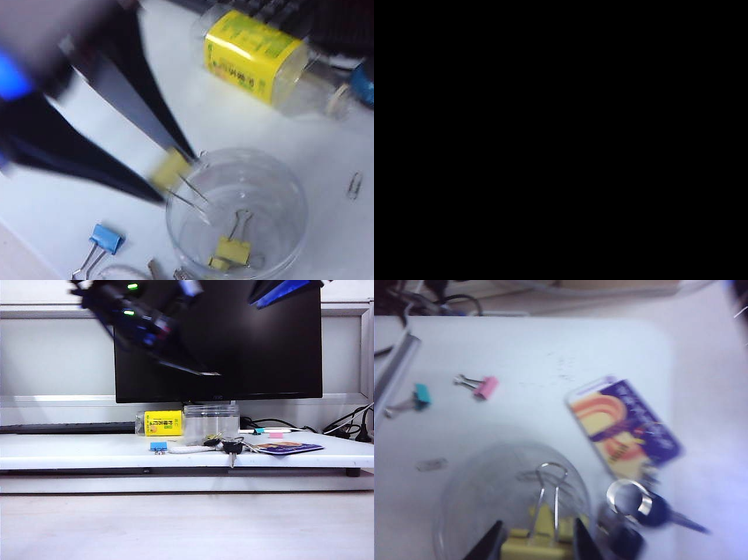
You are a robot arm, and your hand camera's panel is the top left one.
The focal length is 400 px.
The yellow label at (258, 62) sits 14.4 inches from the camera.
The depth of the spot at (155, 126) is 8.5 inches.
The depth of the spot at (273, 75) is 14.2 inches.
Of the pair the spot at (326, 100) and the spot at (92, 114), the one farther out is the spot at (92, 114).
The spot at (348, 68) has a depth from the camera of 16.2 inches.
From where the picture was taken, the spot at (363, 142) is about 14.4 inches away.
The distance of the yellow label at (258, 62) from the spot at (157, 77) is about 4.9 inches.
